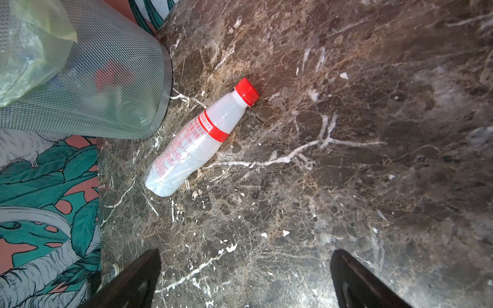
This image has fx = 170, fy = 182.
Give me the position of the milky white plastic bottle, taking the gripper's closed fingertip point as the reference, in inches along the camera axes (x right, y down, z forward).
-2.5, -2.6, 5.0
